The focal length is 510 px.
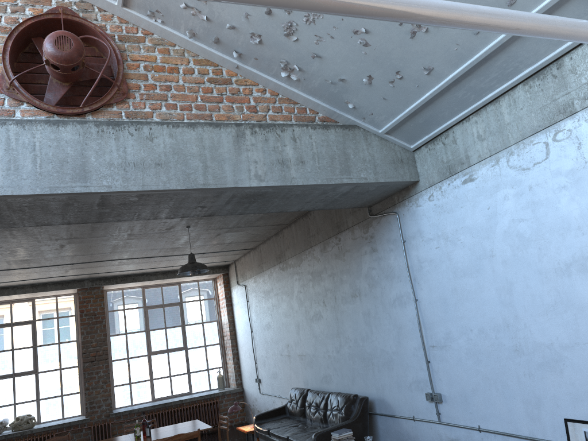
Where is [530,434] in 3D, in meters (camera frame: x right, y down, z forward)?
(2.09, 1.89, 4.50)

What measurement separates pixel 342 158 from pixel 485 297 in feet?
6.56

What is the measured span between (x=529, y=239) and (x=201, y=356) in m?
10.4

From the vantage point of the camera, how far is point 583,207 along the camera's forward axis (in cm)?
390

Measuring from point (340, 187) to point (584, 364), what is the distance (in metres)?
2.75

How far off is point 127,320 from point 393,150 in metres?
9.44

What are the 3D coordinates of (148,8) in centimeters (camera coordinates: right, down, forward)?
(-137, -199, 478)

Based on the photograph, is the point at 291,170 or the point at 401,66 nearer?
the point at 401,66

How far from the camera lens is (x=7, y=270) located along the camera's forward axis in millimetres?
9486

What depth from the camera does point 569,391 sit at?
4112mm

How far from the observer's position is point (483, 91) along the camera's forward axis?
181 inches

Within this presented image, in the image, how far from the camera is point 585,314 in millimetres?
3941

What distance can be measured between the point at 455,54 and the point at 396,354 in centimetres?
369

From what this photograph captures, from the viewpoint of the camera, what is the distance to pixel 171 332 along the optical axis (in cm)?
1310

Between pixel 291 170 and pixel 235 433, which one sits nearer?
pixel 291 170

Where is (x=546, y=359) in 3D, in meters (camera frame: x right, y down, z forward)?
(2.13, 1.17, 4.29)

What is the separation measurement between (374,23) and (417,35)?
370 mm

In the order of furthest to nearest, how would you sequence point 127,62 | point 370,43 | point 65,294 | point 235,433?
point 65,294
point 235,433
point 127,62
point 370,43

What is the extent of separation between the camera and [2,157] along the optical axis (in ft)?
13.7

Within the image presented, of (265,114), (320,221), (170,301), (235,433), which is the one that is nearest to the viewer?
(265,114)

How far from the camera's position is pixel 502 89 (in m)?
4.48

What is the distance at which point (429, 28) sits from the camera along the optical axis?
4.11 m

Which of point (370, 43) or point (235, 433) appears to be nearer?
point (370, 43)
